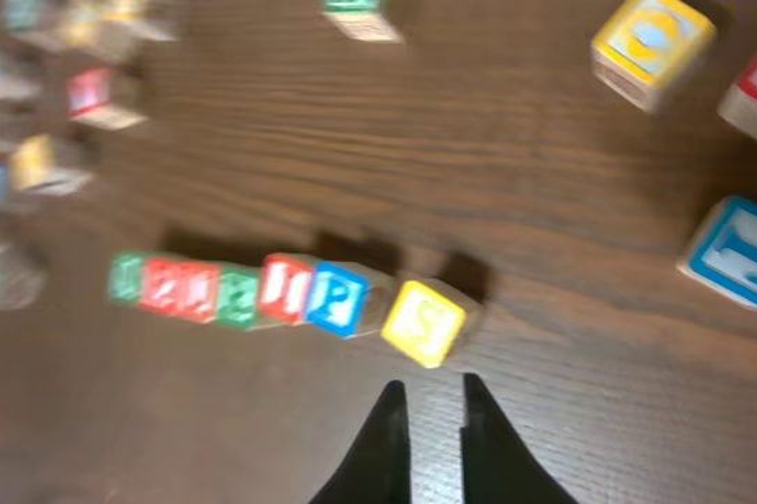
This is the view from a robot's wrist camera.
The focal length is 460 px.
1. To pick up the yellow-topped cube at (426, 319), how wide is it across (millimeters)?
31
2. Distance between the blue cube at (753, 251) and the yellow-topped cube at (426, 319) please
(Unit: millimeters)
124
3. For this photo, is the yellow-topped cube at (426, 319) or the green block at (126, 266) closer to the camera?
yellow-topped cube
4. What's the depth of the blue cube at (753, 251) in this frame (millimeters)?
155
